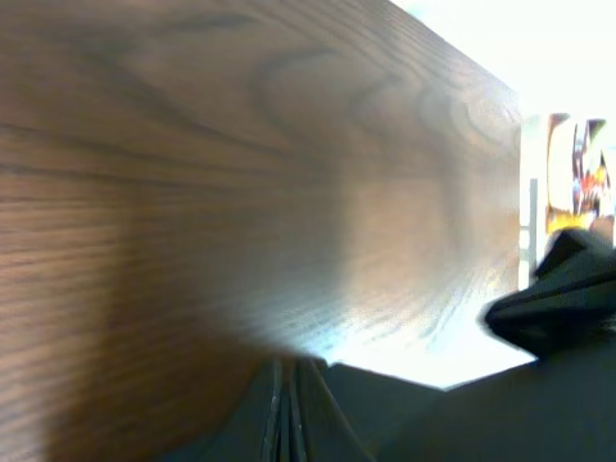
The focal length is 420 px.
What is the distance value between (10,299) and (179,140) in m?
0.100

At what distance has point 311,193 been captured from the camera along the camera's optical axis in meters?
0.290

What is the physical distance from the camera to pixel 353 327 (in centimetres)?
34.5

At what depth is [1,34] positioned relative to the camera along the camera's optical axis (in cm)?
13.8

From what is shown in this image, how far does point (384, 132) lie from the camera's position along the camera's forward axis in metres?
0.379

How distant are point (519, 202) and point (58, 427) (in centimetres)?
91.5

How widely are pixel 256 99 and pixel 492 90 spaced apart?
57.0 centimetres

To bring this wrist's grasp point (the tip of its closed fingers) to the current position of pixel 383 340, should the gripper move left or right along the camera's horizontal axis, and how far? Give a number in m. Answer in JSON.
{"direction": "right", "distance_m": 0.076}

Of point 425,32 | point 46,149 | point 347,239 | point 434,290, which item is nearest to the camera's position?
point 46,149

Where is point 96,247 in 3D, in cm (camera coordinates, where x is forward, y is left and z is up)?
(16.8, 8.8, -0.7)

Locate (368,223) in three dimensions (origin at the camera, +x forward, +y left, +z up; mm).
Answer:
(360, -51, 6)

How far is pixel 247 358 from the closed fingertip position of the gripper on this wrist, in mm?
157

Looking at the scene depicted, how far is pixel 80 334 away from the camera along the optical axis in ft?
0.535

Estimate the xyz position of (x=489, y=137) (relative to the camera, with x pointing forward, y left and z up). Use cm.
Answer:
(67.9, -28.7, 14.8)

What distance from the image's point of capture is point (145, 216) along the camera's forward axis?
186 millimetres

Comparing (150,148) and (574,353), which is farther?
(574,353)

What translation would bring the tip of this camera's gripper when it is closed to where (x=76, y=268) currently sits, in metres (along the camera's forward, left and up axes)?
(0.066, 0.086, 0.019)

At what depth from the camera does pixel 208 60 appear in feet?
0.698

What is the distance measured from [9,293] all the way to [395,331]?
0.340 m

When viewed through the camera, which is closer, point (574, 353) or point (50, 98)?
point (50, 98)

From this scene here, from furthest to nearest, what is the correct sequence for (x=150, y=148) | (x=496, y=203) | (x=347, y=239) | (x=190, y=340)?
(x=496, y=203) > (x=347, y=239) > (x=190, y=340) > (x=150, y=148)

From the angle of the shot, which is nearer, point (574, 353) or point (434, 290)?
point (574, 353)

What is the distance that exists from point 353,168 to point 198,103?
0.159 metres

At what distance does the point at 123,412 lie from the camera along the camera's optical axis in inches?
7.09

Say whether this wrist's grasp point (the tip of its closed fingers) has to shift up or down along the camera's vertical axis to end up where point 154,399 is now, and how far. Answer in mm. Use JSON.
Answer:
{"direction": "down", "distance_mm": 46}

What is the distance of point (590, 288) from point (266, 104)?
205mm

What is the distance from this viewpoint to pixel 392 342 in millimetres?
407
